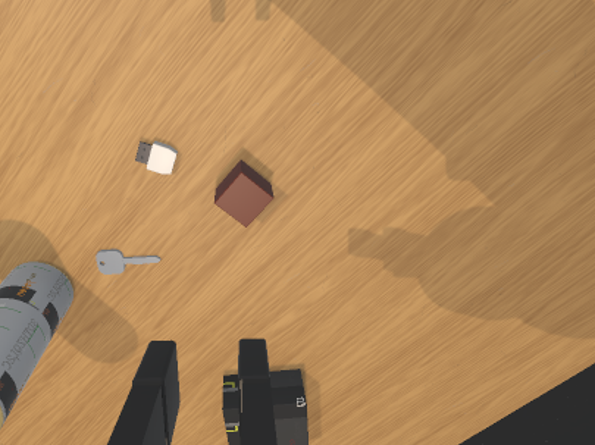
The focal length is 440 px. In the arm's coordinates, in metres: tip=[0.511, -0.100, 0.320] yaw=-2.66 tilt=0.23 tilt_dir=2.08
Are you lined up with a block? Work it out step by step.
Block: pixel (243, 194)
Where the gripper would land: (226, 143)
Error right in the image ≈ 0.011 m
Error up in the image ≈ -0.028 m
Image right, in the arm's axes = (cos(yaw), sin(yaw)) = (cos(-2.66), sin(-2.66)) = (-0.886, -0.463)
Image up, in the arm's axes = (-sin(yaw), cos(yaw)) = (0.463, -0.886)
Move = error right × image right + error up × image up = 0.011 × (-0.886, -0.463) + (-0.028) × (0.463, -0.886) = (-0.023, 0.020) m
Target = tip + move = (0.511, -0.100) + (-0.023, 0.020) = (0.488, -0.080) m
Length of the move = √((-0.023)² + 0.020²) = 0.030 m
Lined up (within 0.02 m)? 0.030 ≥ 0.02, so no
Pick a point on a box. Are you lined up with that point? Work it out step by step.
Box: pixel (284, 411)
Where the gripper would land: (226, 143)
Error right in the image ≈ 0.041 m
Error up in the image ≈ -0.223 m
Image right, in the arm's axes = (cos(yaw), sin(yaw)) = (cos(-2.66), sin(-2.66)) = (-0.886, -0.463)
Image up, in the arm's axes = (-sin(yaw), cos(yaw)) = (0.463, -0.886)
Move = error right × image right + error up × image up = 0.041 × (-0.886, -0.463) + (-0.223) × (0.463, -0.886) = (-0.140, 0.179) m
Target = tip + move = (0.511, -0.100) + (-0.140, 0.179) = (0.371, 0.079) m
Length of the move = √((-0.140)² + 0.179²) = 0.227 m
Lined up (within 0.02 m)? 0.227 ≥ 0.02, so no
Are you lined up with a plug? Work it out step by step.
Plug: pixel (156, 156)
Where the gripper would land: (226, 143)
Error right in the image ≈ -0.048 m
Error up in the image ≈ -0.006 m
Image right, in the arm's axes = (cos(yaw), sin(yaw)) = (cos(-2.66), sin(-2.66)) = (-0.886, -0.463)
Image up, in the arm's axes = (-sin(yaw), cos(yaw)) = (0.463, -0.886)
Move = error right × image right + error up × image up = -0.048 × (-0.886, -0.463) + (-0.006) × (0.463, -0.886) = (0.040, 0.028) m
Target = tip + move = (0.511, -0.100) + (0.040, 0.028) = (0.551, -0.072) m
Length of the move = √(0.040² + 0.028²) = 0.049 m
Lined up (within 0.02 m)? 0.049 ≥ 0.02, so no
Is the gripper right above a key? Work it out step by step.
Key: pixel (119, 262)
Where the gripper would land: (226, 143)
Error right in the image ≈ -0.089 m
Error up in the image ≈ -0.092 m
Image right, in the arm's axes = (cos(yaw), sin(yaw)) = (cos(-2.66), sin(-2.66)) = (-0.886, -0.463)
Image up, in the arm's axes = (-sin(yaw), cos(yaw)) = (0.463, -0.886)
Move = error right × image right + error up × image up = -0.089 × (-0.886, -0.463) + (-0.092) × (0.463, -0.886) = (0.036, 0.123) m
Target = tip + move = (0.511, -0.100) + (0.036, 0.123) = (0.547, 0.023) m
Length of the move = √(0.036² + 0.123²) = 0.128 m
Lined up (within 0.02 m)? 0.128 ≥ 0.02, so no
